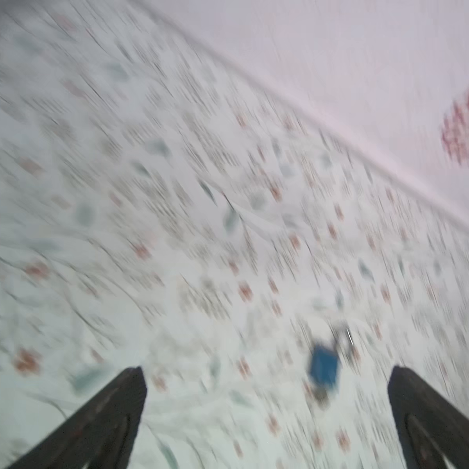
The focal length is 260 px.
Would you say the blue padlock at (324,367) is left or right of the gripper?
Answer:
right
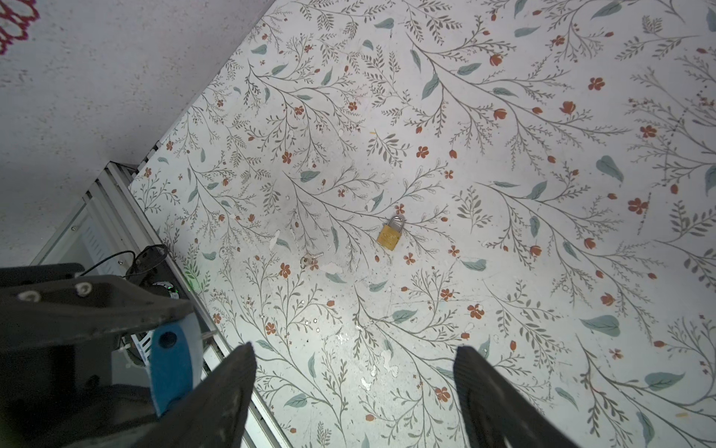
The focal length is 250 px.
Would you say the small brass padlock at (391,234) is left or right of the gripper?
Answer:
right
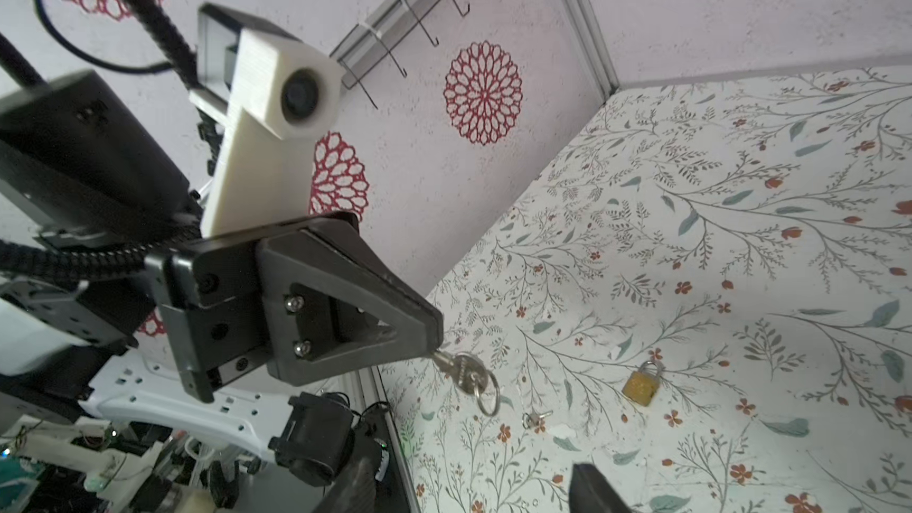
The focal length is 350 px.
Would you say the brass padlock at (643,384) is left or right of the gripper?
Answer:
right
